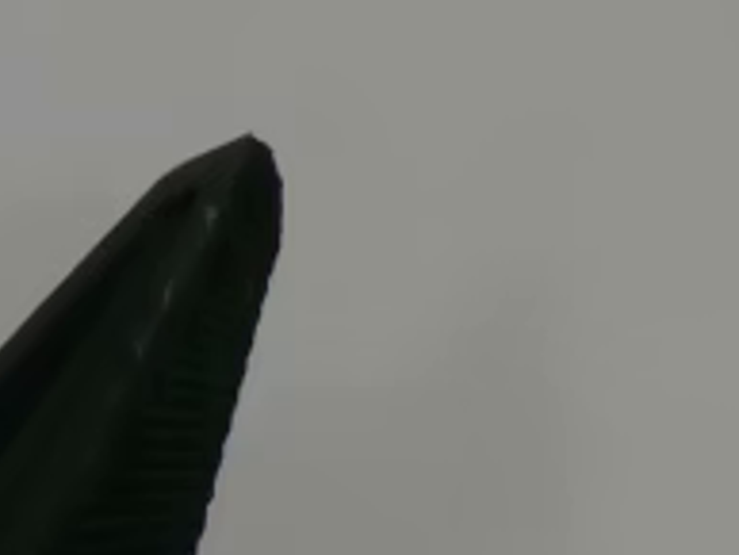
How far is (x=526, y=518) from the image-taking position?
0.267m

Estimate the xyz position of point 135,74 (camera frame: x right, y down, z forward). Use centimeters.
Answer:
(-7.1, -6.4, 41.1)

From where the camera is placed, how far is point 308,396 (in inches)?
11.91

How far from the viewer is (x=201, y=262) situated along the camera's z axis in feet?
0.338

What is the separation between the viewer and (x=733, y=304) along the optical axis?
0.979 feet

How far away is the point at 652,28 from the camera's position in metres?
0.386

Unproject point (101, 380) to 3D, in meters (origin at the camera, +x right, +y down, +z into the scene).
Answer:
(-0.018, 0.007, 0.091)

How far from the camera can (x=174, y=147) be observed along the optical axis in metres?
0.381

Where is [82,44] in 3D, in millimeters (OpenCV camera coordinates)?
(-90, -77, 428)

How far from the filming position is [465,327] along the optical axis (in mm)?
310

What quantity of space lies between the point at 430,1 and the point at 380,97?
5.3 cm

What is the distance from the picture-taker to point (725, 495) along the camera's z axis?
0.260 meters

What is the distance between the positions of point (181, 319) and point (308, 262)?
0.236m

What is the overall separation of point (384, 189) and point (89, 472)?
0.270 meters

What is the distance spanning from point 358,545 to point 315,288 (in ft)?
0.260

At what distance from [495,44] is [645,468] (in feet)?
0.565

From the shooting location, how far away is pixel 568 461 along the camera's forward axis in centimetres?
27.5
